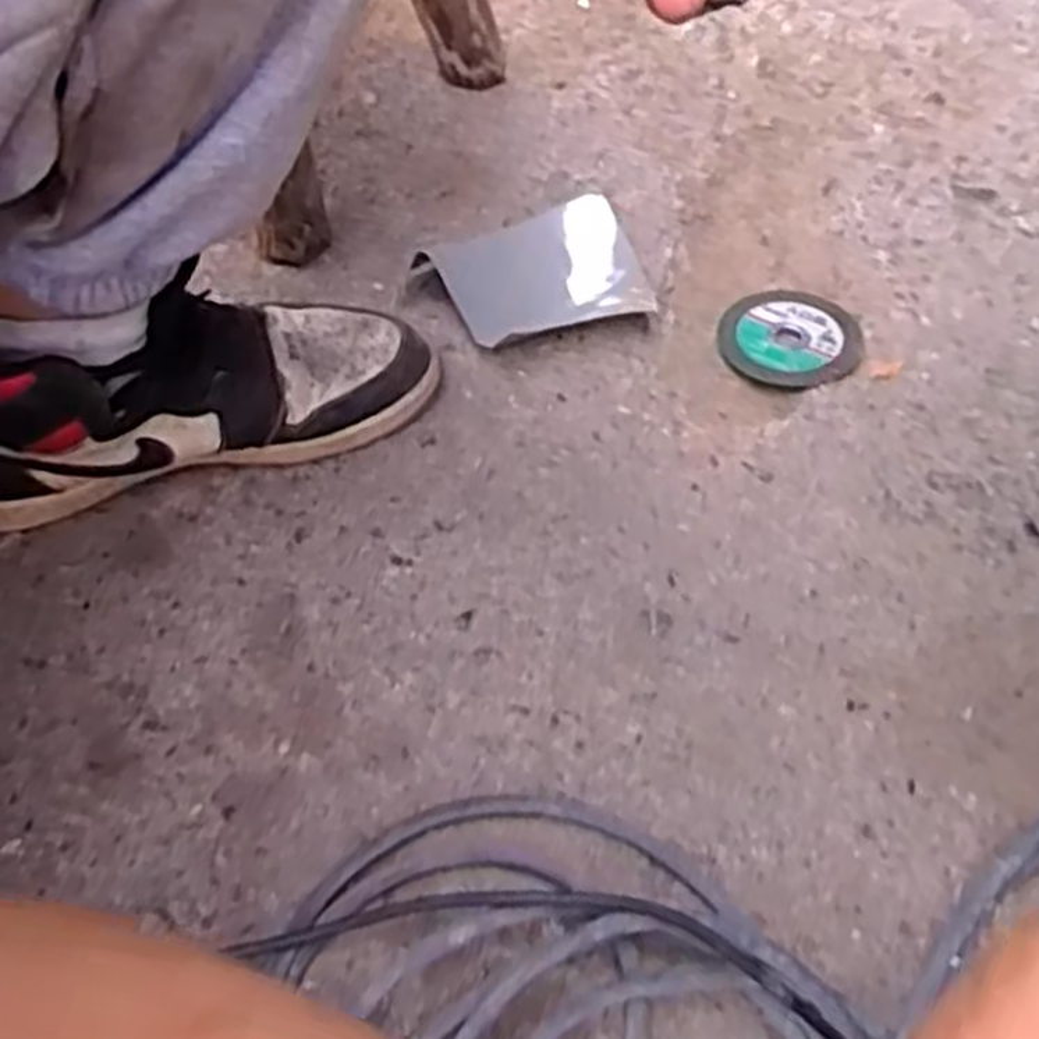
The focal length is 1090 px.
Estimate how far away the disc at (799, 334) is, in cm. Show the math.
Edge pixels: (716, 340), (863, 340)
Physical size ≈ 9.1 cm
Apparent size = 863 - 716 = 147 px
Depth = focal length × physical size / apparent size = 1090 × 9.1 / 147 = 67.5 cm
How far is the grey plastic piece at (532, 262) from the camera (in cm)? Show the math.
Edge pixels: (406, 283), (613, 211)
Physical size ≈ 13.5 cm
Apparent size = √((613 - 406)² + (283 - 211)²) = 219 px
Depth = focal length × physical size / apparent size = 1090 × 13.5 / 219 = 67.2 cm
